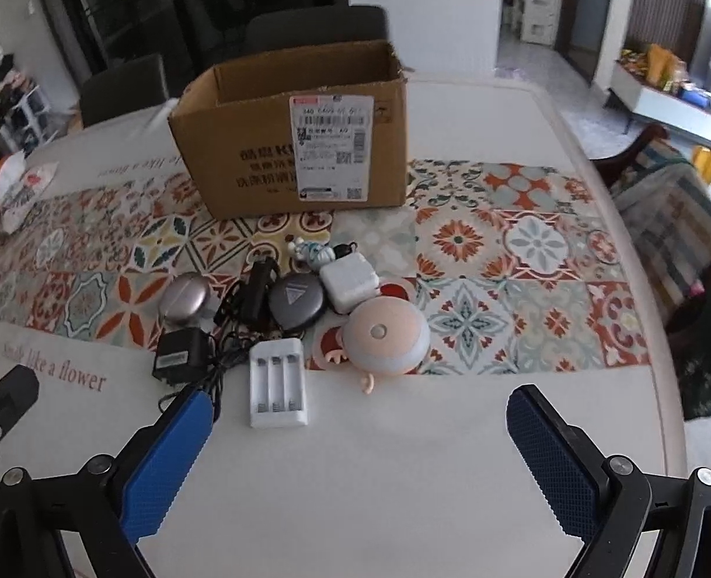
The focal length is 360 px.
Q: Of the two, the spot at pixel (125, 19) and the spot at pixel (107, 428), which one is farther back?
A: the spot at pixel (125, 19)
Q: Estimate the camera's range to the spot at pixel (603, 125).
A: roughly 68.8in
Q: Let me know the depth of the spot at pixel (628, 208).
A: roughly 16.0in
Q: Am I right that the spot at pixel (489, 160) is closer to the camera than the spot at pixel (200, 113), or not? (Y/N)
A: N
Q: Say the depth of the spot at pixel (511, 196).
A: roughly 15.8in
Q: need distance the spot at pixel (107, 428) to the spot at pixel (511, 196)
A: roughly 20.6in
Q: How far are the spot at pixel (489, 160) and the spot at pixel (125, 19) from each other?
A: roughly 78.3in
